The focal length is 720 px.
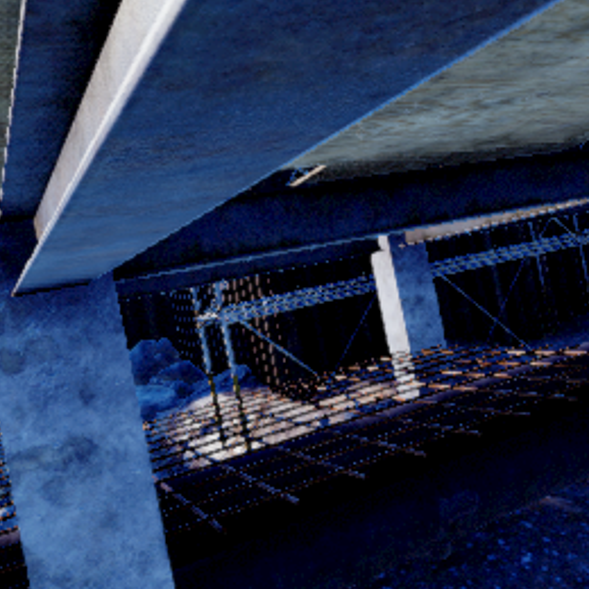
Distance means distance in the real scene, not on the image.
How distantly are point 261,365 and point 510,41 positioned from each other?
13.6 metres

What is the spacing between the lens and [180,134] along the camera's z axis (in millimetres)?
894

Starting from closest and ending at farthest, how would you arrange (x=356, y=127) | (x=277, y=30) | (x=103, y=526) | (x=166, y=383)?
(x=277, y=30), (x=356, y=127), (x=103, y=526), (x=166, y=383)

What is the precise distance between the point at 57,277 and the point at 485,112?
189 cm

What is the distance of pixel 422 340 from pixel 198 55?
32.4 feet

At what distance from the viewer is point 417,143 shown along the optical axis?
3.66 metres

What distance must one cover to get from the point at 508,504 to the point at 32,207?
550cm

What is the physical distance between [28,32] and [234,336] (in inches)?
608

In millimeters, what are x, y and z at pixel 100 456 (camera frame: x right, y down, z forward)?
(-903, 775, 3853)

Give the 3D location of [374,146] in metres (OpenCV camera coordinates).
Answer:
(0.41, -0.74, 3.50)

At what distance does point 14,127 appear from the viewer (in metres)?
2.09

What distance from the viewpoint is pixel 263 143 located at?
1034mm

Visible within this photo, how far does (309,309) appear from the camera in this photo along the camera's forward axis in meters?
14.5

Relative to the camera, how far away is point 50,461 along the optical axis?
3777 millimetres

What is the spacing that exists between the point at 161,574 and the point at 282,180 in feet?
36.7

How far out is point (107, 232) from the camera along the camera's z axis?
1.77 meters

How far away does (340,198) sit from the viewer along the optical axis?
469 centimetres

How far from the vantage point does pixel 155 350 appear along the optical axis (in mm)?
18117

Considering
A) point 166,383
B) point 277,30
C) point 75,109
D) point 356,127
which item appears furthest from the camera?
point 166,383

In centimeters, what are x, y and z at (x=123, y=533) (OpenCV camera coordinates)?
(-79, 116, 387)

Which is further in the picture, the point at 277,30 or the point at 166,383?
the point at 166,383
